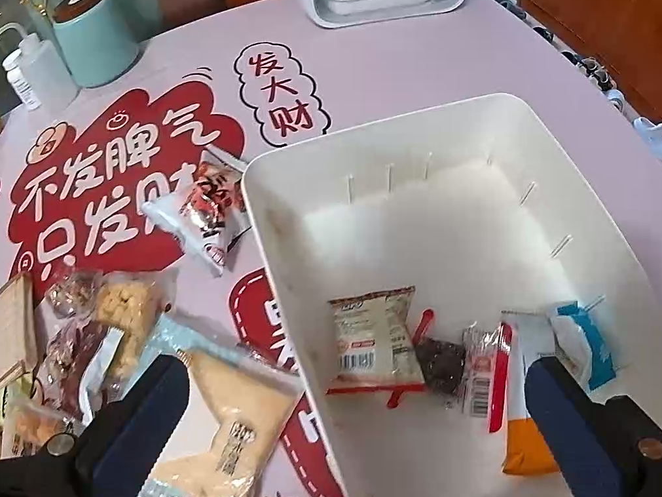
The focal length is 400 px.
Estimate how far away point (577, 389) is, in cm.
8.6
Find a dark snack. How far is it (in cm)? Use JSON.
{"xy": [437, 364], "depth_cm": 27.9}
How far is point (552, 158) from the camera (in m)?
0.299
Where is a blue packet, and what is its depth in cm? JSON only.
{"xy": [585, 343], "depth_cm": 26.9}
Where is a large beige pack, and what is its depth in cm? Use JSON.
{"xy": [224, 425], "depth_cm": 25.0}
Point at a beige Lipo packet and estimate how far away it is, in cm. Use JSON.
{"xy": [373, 339], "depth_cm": 28.1}
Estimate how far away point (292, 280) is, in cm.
31.9
